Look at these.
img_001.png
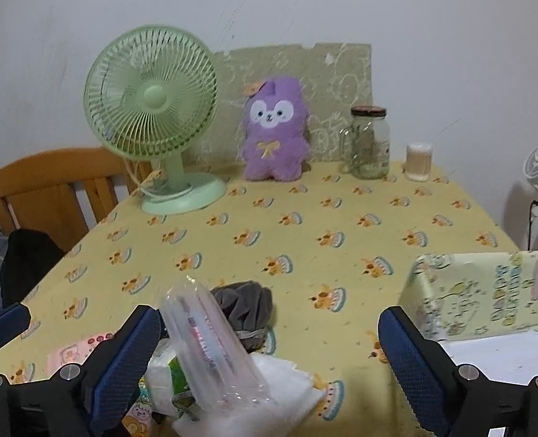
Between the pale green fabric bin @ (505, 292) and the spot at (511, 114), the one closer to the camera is the pale green fabric bin @ (505, 292).
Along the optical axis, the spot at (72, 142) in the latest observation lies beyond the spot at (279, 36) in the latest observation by 5.9 in.
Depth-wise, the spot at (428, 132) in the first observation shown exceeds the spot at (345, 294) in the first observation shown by 12.8 in.
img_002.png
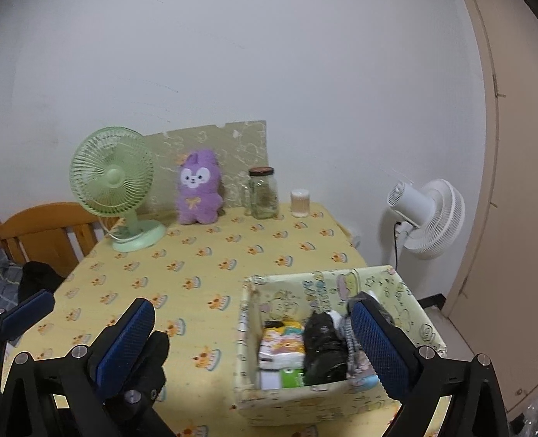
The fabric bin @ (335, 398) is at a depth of 5.7 in.
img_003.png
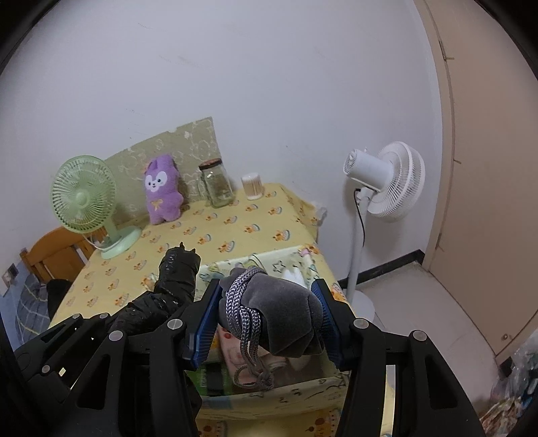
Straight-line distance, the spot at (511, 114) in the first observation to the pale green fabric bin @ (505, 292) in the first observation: 26.5 in.
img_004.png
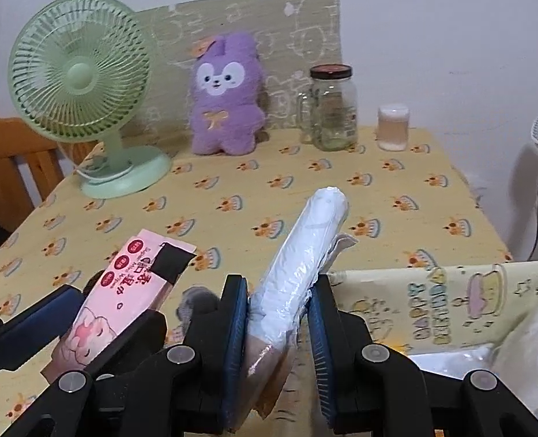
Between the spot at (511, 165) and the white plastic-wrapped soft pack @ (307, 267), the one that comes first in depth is the white plastic-wrapped soft pack @ (307, 267).
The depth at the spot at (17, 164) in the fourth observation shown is 31.0 in.
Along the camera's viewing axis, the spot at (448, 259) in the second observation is 39.5 in out.
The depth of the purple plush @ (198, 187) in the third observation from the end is 25.6 in.
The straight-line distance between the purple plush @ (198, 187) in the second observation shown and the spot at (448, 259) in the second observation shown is 49.7 in.
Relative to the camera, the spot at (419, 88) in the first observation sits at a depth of 22.8 in.
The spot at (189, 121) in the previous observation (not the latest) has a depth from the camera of 22.8 in.
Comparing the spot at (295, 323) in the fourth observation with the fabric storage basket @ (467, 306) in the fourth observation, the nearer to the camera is the spot at (295, 323) in the fourth observation.
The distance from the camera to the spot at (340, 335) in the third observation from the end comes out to 8.8 in.
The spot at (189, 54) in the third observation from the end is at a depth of 23.0 in.
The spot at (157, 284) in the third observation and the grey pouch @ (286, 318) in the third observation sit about 3.9 in from each other.
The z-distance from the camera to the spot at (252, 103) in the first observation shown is 23.4 in.
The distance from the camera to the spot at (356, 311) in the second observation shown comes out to 4.1 in.
